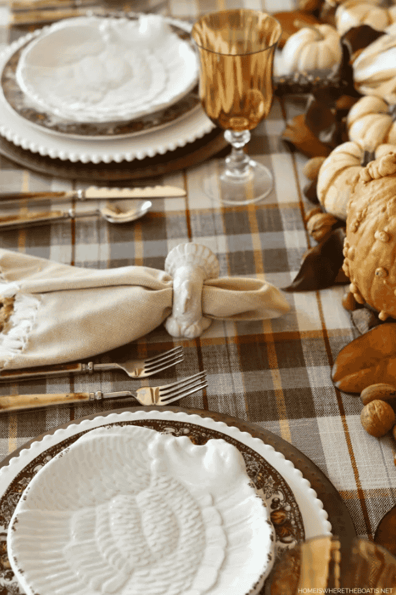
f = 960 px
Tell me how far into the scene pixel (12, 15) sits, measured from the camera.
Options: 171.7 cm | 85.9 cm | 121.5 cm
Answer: 121.5 cm
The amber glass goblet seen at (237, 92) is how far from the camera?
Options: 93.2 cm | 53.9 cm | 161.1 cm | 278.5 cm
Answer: 93.2 cm
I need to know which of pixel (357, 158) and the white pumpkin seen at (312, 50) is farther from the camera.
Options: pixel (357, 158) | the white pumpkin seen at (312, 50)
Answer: the white pumpkin seen at (312, 50)
